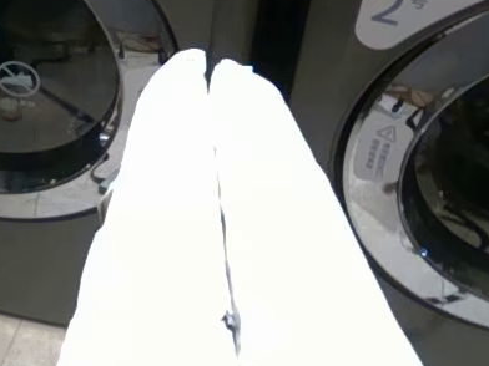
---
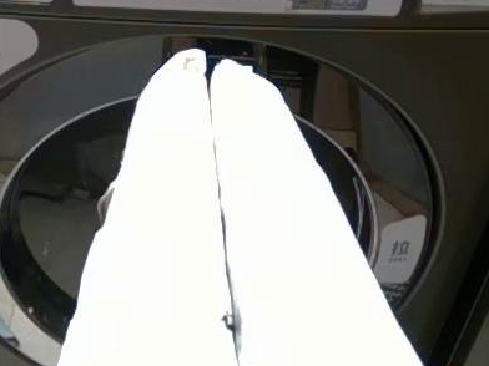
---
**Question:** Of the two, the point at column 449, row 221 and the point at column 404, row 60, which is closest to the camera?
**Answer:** The point at column 404, row 60

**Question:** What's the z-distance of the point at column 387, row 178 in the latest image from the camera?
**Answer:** 86.0 centimeters

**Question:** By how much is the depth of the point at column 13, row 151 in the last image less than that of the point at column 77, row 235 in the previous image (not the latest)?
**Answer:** 33.3 centimeters

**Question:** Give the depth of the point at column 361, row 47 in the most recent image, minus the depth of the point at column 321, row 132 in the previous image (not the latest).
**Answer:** -17.7 centimeters

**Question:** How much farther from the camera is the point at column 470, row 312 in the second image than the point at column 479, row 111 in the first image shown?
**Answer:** 20.1 centimeters

